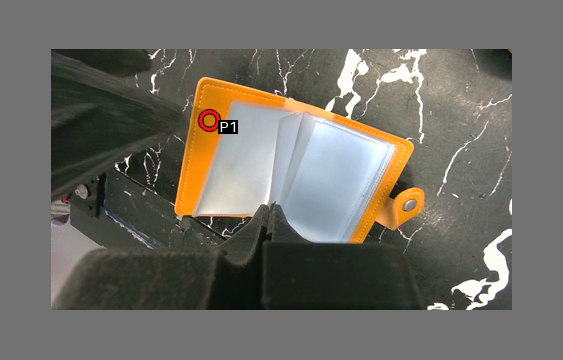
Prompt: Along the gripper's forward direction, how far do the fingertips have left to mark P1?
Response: 1.6 inches ahead.

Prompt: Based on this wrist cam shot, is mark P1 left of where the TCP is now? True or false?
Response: true

